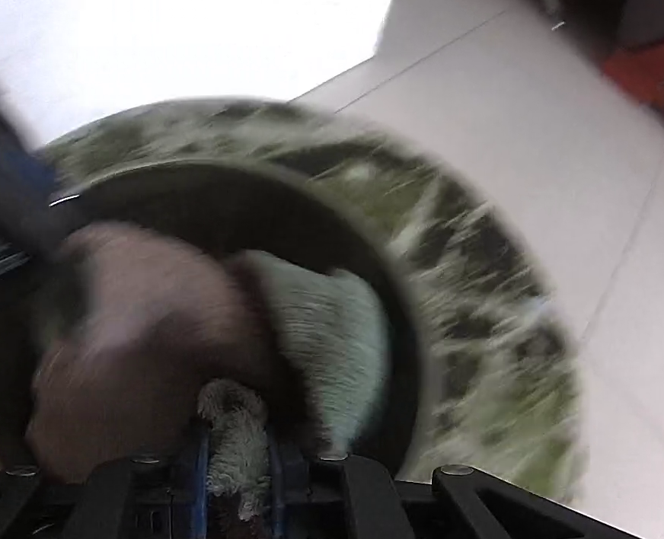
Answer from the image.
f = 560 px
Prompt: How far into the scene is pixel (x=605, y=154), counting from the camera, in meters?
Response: It's about 1.298 m away.

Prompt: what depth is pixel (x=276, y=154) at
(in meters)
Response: Depth: 0.291 m.

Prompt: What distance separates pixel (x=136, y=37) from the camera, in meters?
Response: I'd say 0.635 m.

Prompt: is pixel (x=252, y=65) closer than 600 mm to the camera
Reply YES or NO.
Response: NO

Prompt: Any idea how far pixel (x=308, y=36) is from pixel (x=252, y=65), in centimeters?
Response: It's about 14.3 cm.

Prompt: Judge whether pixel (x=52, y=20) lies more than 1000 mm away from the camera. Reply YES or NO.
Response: NO

